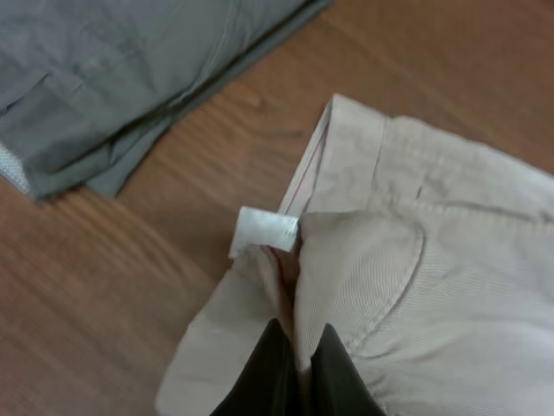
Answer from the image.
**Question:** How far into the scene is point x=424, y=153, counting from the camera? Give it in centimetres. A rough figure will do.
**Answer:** About 28 centimetres.

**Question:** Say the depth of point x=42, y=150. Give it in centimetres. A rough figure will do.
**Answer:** About 21 centimetres from the camera.

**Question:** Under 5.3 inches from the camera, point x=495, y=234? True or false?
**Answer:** False

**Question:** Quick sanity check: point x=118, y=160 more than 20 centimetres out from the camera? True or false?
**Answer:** True

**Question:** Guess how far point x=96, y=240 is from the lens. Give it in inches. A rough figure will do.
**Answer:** The depth is 10 inches.

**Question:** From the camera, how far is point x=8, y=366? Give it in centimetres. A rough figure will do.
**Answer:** Looks like 23 centimetres.

